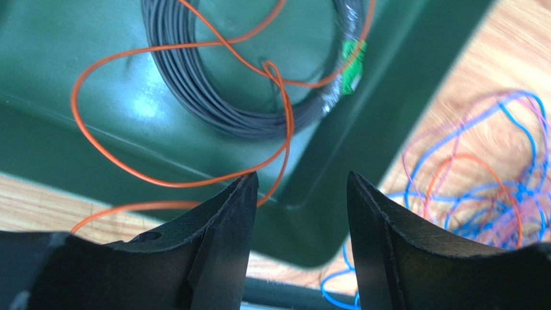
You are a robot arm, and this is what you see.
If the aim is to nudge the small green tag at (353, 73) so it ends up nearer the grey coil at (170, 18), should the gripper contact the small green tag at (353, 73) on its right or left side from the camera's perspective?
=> right
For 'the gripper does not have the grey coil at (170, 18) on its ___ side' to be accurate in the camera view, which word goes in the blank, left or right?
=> right
